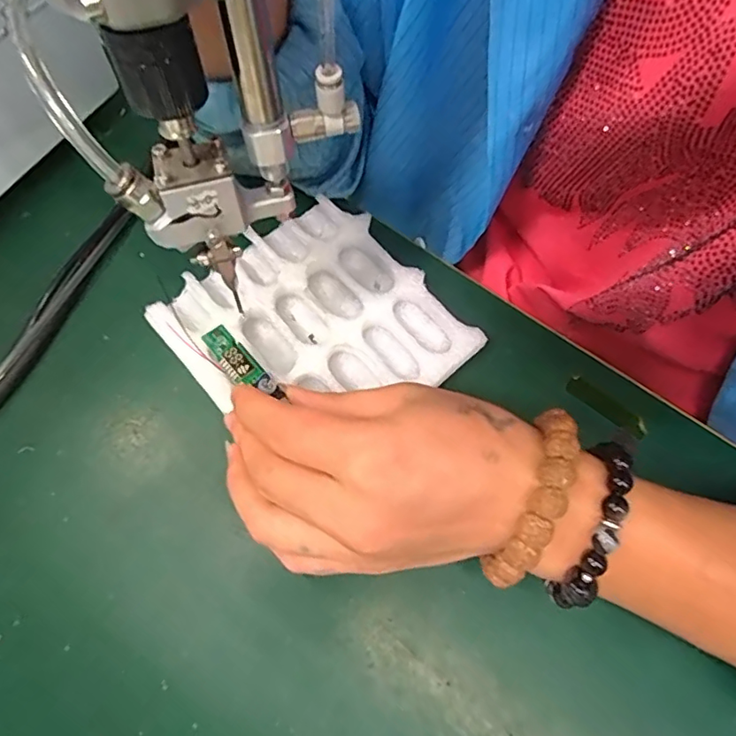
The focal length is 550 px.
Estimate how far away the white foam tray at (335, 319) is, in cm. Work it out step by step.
Edge pixels: (222, 414), (404, 265)
Real size ≈ 12.8 cm
Apparent size = √((404 - 222)² + (414 - 265)²) = 235 px
Distance from the camera = focal length · real size / apparent size = 550 · 12.8 / 235 = 30.0 cm
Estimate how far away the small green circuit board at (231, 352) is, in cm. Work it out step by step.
Edge pixels: (208, 331), (258, 387)
Real size ≈ 3.5 cm
Apparent size = √((258 - 208)² + (387 - 331)²) = 75 px
Distance from the camera = focal length · real size / apparent size = 550 · 3.5 / 75 = 25.7 cm
